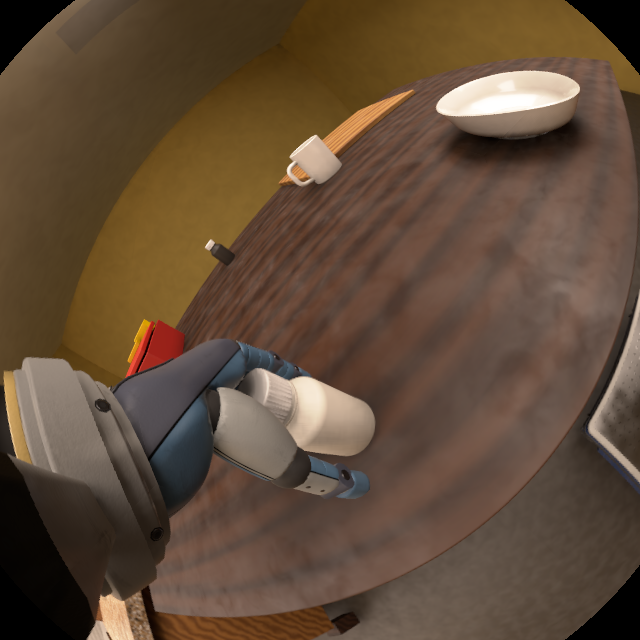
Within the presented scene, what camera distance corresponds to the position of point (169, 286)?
17.123 feet

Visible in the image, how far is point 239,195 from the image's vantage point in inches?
196.41

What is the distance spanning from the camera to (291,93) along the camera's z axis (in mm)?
4109

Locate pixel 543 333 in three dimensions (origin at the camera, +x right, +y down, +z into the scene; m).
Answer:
(0.135, 0.008, 0.102)

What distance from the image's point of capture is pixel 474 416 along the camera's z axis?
0.114m

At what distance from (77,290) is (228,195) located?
472.2 centimetres

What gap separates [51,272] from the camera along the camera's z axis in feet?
7.604

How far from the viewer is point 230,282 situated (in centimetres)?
57.4

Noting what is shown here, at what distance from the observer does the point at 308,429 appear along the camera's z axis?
11.6 cm

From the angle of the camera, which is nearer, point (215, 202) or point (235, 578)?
point (235, 578)

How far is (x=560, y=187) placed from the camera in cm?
11.6

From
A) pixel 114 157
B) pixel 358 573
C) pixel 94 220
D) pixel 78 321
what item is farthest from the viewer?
pixel 78 321

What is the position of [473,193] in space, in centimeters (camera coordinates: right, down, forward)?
(15.5, -12.8, 18.8)

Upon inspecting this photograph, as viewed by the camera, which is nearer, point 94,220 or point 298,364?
point 298,364

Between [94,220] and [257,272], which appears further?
[94,220]

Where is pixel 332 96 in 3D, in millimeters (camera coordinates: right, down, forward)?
(329, -5875, 4468)

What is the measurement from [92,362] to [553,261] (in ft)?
27.837

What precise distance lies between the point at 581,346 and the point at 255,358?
0.192m

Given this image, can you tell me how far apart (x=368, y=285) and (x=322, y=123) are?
6777 mm

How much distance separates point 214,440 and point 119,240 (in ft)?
21.333

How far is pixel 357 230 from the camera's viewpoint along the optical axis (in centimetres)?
29.4

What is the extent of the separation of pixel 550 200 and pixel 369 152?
40.4 centimetres

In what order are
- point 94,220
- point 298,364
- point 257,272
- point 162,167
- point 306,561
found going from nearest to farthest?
point 306,561
point 298,364
point 257,272
point 94,220
point 162,167
